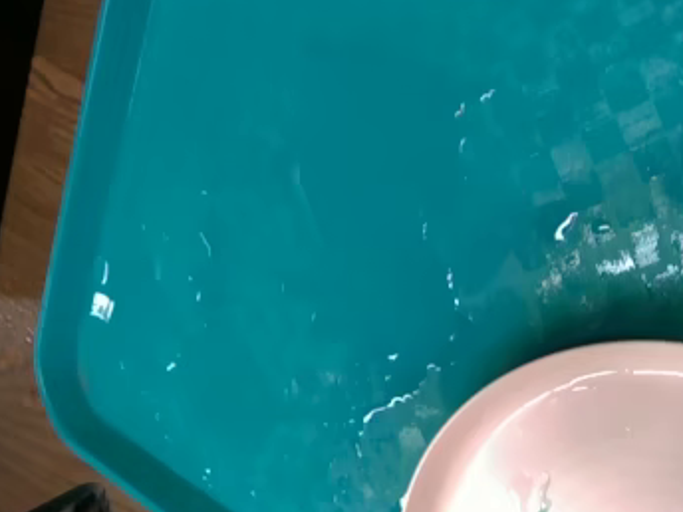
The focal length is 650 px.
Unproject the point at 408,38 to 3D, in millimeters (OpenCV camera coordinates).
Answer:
(26, -83, 250)

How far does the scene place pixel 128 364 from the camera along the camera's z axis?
34.2cm

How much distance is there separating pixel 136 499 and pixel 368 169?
0.718 feet

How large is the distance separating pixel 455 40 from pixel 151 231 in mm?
173

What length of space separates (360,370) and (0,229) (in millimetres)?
240

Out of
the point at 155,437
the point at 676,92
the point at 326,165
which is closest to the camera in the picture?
the point at 676,92

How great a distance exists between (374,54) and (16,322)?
0.264 meters

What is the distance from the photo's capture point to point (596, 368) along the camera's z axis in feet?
0.696

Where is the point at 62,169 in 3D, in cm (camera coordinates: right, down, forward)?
(-14.4, -4.5, 35.9)

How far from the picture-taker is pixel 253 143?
0.956 feet

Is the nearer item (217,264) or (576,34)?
(576,34)

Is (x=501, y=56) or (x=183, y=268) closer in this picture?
(x=501, y=56)

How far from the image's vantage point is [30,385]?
38.7 centimetres

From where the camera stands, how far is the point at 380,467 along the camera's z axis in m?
0.268

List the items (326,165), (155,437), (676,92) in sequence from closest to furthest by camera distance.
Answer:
1. (676,92)
2. (326,165)
3. (155,437)

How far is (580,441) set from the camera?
220 mm

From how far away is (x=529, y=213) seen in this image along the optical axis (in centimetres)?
22.9

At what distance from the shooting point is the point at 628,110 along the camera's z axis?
209mm

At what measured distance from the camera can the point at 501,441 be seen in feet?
0.770

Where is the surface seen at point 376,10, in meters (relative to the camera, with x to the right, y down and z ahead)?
(0.014, -0.096, 0.256)

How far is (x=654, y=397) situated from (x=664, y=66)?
0.363ft

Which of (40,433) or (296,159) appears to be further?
(40,433)

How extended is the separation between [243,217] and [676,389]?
0.192 metres
